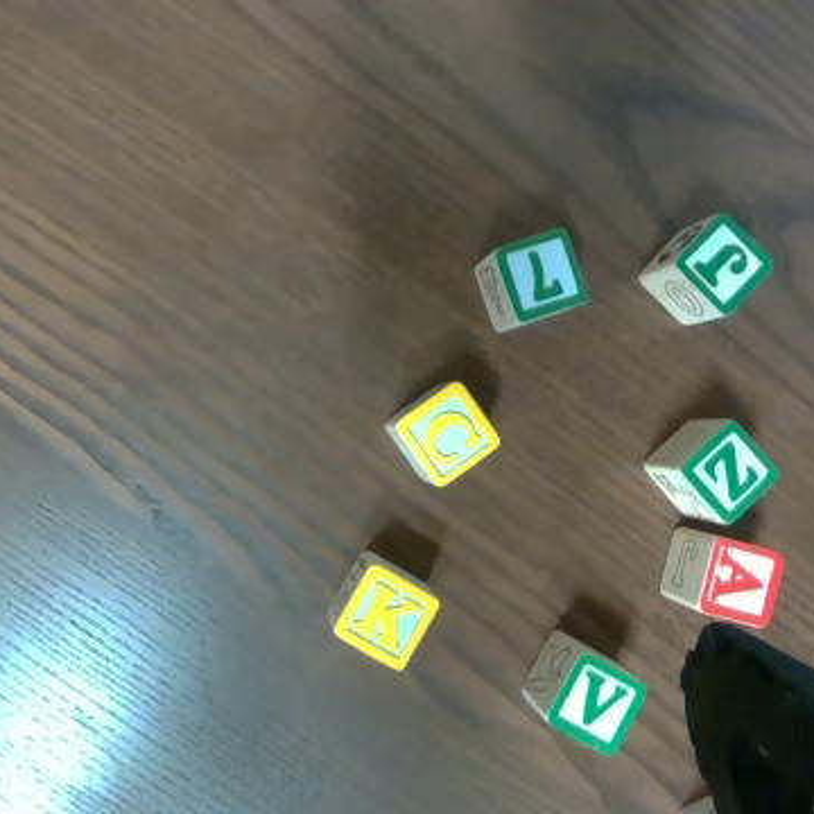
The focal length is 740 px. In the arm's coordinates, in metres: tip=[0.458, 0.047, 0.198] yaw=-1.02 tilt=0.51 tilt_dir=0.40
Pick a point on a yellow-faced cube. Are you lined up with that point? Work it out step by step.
Yellow-faced cube: at (444, 433)
Spot straight below the gripper: (281, 516)
Error right in the image ≈ 0.060 m
Error up in the image ≈ 0.034 m
Image right, in the arm's axes = (cos(yaw), sin(yaw)) = (cos(-1.02), sin(-1.02)) = (0.523, -0.852)
Image up, in the arm's axes = (-sin(yaw), cos(yaw)) = (0.852, 0.523)
Move = error right × image right + error up × image up = 0.060 × (0.523, -0.852) + 0.034 × (0.852, 0.523) = (0.060, -0.033) m
Target = tip + move = (0.458, 0.047) + (0.060, -0.033) = (0.518, 0.014) m
Length of the move = √(0.060² + (-0.033)²) = 0.068 m
Lined up (within 0.02 m)? 0.068 ≥ 0.02, so no
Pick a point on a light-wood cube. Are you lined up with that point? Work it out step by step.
Light-wood cube: at (711, 466)
Spot straight below the gripper: (281, 516)
Error right in the image ≈ 0.163 m
Error up in the image ≈ 0.022 m
Image right, in the arm's axes = (cos(yaw), sin(yaw)) = (cos(-1.02), sin(-1.02)) = (0.523, -0.852)
Image up, in the arm's axes = (-sin(yaw), cos(yaw)) = (0.852, 0.523)
Move = error right × image right + error up × image up = 0.163 × (0.523, -0.852) + 0.022 × (0.852, 0.523) = (0.104, -0.127) m
Target = tip + move = (0.458, 0.047) + (0.104, -0.127) = (0.562, -0.080) m
Length of the move = √(0.104² + (-0.127)²) = 0.164 m
Lined up (within 0.02 m)? 0.164 ≥ 0.02, so no
